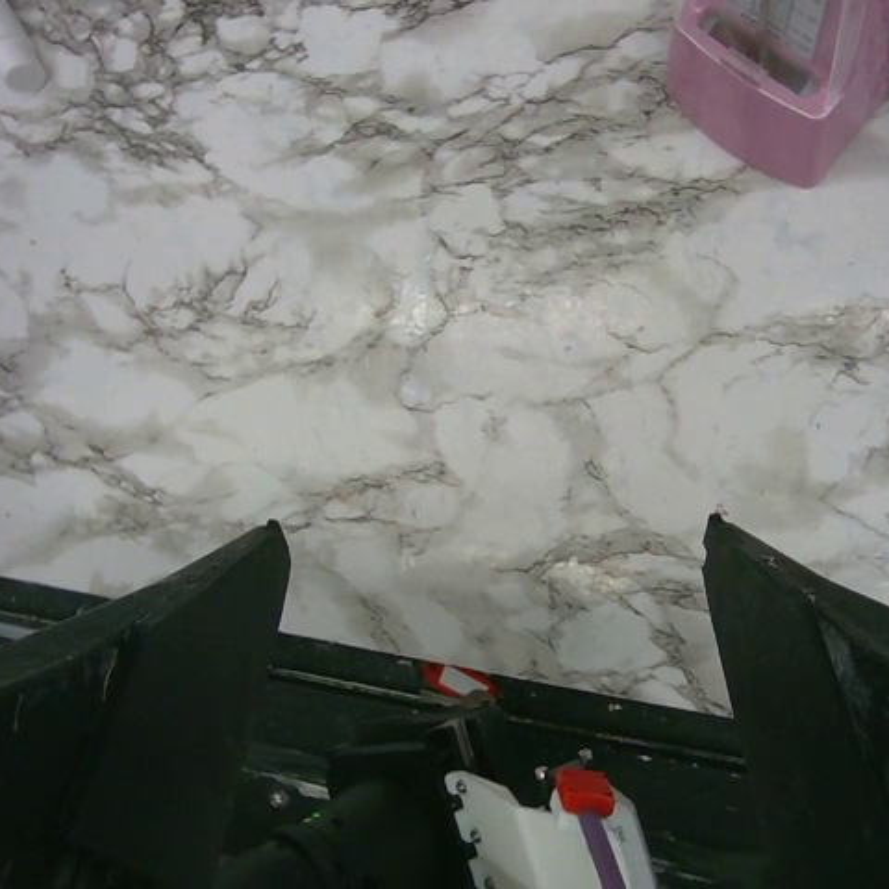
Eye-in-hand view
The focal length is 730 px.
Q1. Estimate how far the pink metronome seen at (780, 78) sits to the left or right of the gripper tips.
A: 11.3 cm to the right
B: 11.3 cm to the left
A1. A

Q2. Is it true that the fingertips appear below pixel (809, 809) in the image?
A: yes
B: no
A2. B

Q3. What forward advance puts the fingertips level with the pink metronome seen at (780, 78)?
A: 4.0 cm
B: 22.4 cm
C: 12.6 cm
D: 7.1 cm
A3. B

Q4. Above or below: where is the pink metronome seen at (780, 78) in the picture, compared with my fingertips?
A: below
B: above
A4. B

